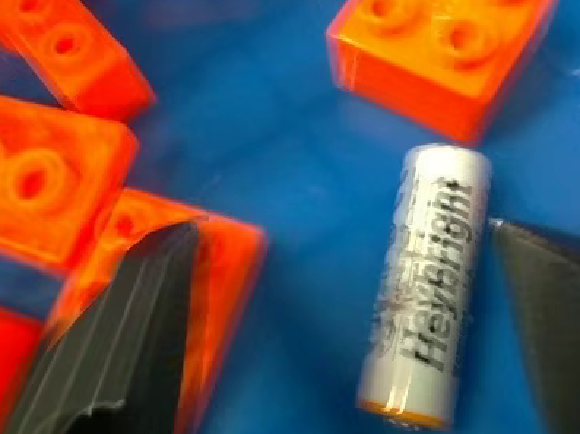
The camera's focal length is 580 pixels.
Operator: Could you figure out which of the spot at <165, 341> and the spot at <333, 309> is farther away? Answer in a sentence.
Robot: It would be the spot at <333, 309>.
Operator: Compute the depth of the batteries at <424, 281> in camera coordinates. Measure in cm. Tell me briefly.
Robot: 9.9 cm.
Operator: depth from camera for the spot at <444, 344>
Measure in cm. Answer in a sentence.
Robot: I'd say 9.6 cm.
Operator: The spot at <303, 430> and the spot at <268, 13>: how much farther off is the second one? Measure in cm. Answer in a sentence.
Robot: My estimate is 3.5 cm.
